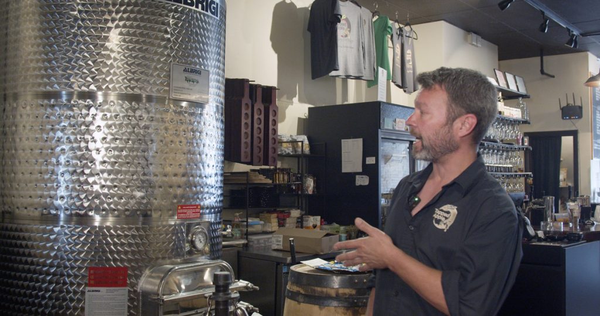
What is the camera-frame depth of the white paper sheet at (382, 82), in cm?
638.3
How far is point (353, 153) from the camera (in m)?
5.652
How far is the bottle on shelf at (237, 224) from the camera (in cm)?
471.1
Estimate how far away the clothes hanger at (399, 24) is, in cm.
677.0
